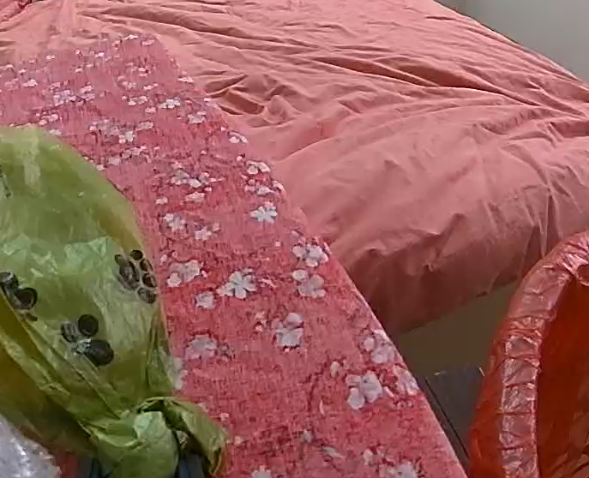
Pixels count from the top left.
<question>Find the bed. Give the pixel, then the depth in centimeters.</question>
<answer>(397, 87), 96.0 cm</answer>
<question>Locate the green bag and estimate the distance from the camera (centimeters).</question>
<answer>(45, 293), 10.8 cm</answer>
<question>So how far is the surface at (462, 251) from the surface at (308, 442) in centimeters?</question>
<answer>52.2</answer>
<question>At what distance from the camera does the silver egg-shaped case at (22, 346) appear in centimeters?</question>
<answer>Not in view.</answer>
